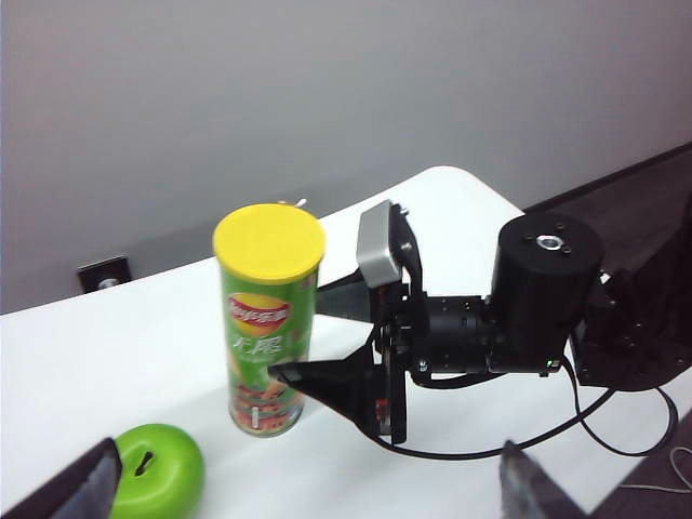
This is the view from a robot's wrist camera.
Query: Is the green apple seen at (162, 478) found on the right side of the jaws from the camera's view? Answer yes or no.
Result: No
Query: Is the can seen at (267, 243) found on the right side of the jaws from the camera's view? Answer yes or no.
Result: No
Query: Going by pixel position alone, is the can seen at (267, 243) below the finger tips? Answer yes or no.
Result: No.
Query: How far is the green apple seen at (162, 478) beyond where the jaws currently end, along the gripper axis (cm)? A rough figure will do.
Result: 16 centimetres in the pointing direction.
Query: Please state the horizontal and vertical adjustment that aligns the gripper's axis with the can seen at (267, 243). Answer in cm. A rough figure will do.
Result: It's 5 centimetres left and 6 centimetres down in the gripper's frame.
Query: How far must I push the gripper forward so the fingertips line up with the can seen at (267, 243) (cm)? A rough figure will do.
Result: 21 centimetres more.
